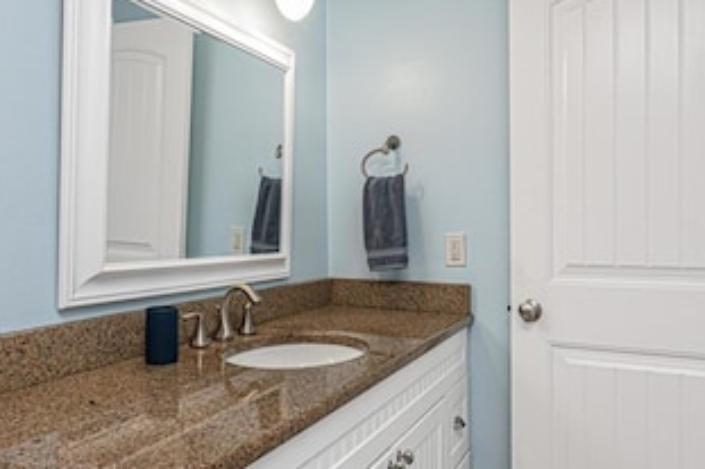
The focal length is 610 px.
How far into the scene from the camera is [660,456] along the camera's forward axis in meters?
1.79

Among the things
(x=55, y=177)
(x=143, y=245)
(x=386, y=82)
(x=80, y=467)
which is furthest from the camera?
(x=386, y=82)

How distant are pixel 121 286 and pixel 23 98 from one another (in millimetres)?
452

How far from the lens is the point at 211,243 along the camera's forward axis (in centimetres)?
167

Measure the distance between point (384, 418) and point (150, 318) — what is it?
569 mm

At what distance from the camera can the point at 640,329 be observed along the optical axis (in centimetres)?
179

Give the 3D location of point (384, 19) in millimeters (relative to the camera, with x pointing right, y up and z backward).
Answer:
(108, 788, -2219)

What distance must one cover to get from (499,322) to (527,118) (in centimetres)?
67

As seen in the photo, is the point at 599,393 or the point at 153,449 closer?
the point at 153,449

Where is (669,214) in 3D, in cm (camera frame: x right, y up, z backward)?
(88, 6, -176)

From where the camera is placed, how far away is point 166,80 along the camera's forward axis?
147 centimetres

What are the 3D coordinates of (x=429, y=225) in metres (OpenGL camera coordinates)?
(0.26, 0.03, -2.16)

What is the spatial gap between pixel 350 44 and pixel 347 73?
111 mm

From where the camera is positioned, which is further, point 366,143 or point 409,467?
point 366,143

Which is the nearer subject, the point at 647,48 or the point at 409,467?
the point at 409,467

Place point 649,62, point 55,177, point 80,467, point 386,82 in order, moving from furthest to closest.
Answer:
1. point 386,82
2. point 649,62
3. point 55,177
4. point 80,467

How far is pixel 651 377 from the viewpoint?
1795 millimetres

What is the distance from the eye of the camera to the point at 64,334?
1.20 metres

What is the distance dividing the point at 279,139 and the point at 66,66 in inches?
34.4

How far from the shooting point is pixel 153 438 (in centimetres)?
87

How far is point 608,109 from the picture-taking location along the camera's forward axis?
181 cm

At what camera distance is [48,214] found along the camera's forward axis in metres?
1.18

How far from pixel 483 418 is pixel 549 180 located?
0.83m
